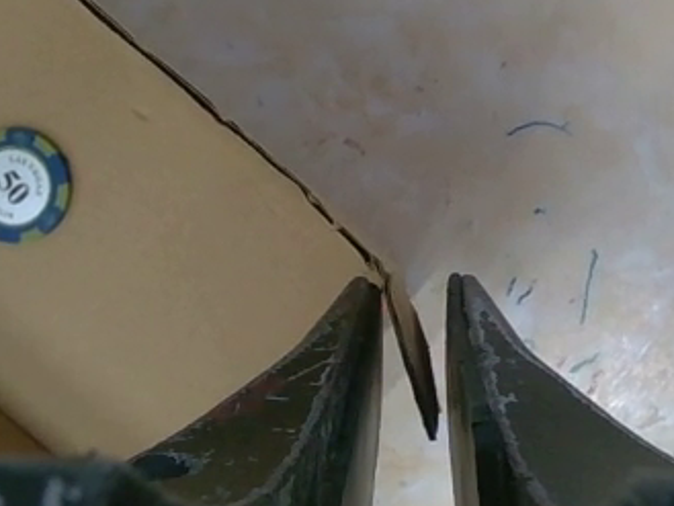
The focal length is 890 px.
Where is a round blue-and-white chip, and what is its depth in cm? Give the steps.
Pixel: (17, 187)
Opposite edges: (16, 128), (16, 242)
Apparent size = 242 - 128 = 114 px
Actual size ≈ 4.0 cm
Distance from the camera = focal length * actual size / apparent size = 890 * 4.0 / 114 = 31.2 cm
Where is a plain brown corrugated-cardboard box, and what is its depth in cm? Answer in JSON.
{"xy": [58, 343], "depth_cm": 30.8}
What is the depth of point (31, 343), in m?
0.309
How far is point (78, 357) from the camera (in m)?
0.308
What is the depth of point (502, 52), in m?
0.292
